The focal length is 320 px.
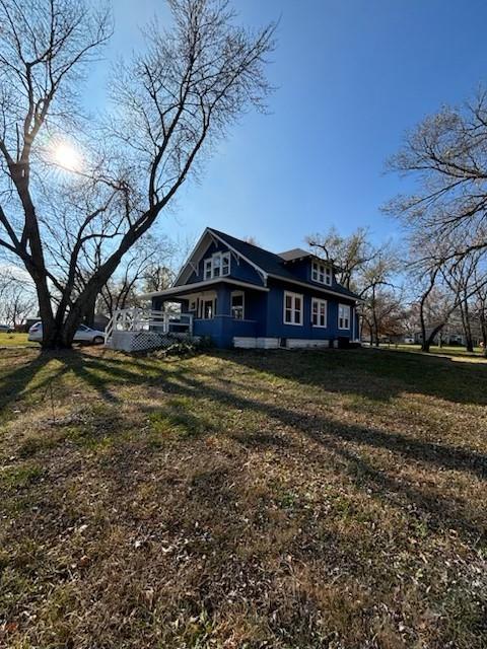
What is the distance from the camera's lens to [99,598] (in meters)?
2.07

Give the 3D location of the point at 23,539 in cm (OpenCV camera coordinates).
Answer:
(-180, 177, 260)

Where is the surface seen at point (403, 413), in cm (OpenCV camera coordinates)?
(316, 176, 629)

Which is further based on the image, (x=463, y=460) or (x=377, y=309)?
(x=377, y=309)

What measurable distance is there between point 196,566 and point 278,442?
239 cm

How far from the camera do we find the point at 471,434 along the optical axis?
530 cm

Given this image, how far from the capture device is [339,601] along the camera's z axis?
2.07 meters

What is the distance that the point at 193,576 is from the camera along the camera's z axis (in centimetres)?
226

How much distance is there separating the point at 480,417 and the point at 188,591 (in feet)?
21.8

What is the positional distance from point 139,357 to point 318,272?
11584mm

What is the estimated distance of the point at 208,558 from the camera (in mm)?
2441

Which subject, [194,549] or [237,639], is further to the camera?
[194,549]

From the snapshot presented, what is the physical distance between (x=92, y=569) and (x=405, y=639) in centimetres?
209

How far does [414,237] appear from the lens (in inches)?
515

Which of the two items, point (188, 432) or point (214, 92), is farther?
point (214, 92)

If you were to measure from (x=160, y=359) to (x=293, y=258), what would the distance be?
32.4 feet

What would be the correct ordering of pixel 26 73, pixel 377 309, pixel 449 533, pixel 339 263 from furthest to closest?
pixel 377 309
pixel 339 263
pixel 26 73
pixel 449 533

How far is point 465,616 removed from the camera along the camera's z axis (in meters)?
2.00

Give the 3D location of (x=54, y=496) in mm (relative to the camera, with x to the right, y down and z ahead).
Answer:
(-1905, 1731, 3197)

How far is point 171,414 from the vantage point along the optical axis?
5.64 m

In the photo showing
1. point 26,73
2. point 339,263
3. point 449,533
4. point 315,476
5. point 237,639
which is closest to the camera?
point 237,639

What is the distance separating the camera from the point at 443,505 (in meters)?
3.19

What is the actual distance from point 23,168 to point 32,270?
14.9 feet
